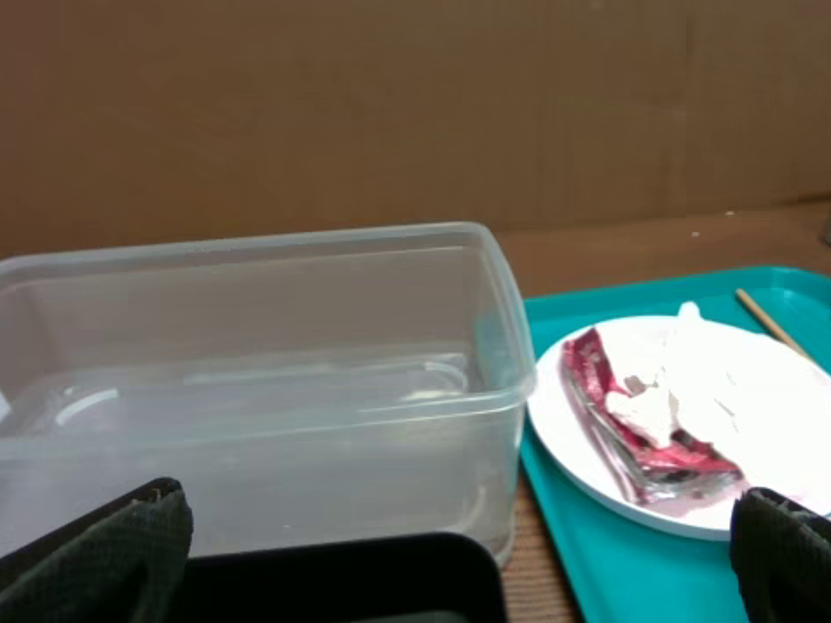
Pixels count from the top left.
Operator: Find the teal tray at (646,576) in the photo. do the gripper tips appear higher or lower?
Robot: Higher.
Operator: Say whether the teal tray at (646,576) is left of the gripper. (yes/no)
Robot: no
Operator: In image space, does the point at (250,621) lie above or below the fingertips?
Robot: Below.
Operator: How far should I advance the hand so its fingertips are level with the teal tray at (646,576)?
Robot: 109 millimetres.
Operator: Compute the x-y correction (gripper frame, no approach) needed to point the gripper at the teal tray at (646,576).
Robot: 85 millimetres right, then 152 millimetres down.
